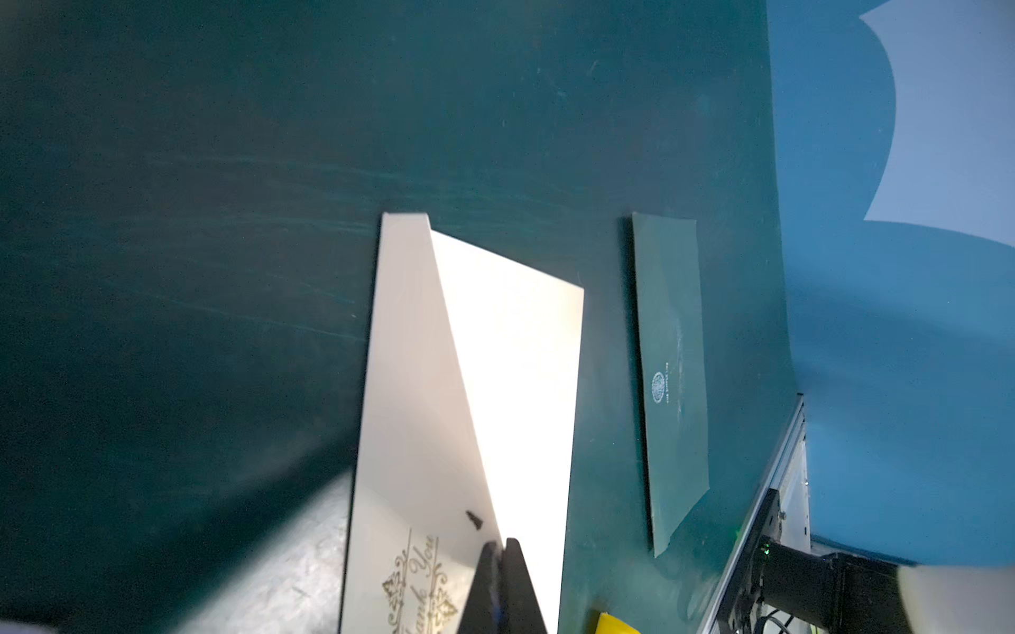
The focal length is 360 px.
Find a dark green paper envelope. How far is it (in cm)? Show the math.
Pixel: (667, 278)
Endpoints: (664, 217), (681, 521)
Span in the image = √((681 - 664)² + (521 - 217)²) = 304 px
Physical span ≈ 21.8 cm
Depth = focal length × physical span / span in the image = 360 × 21.8 / 304 = 25.8 cm
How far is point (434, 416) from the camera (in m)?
0.106
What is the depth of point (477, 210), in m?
0.146
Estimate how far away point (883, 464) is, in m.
0.538
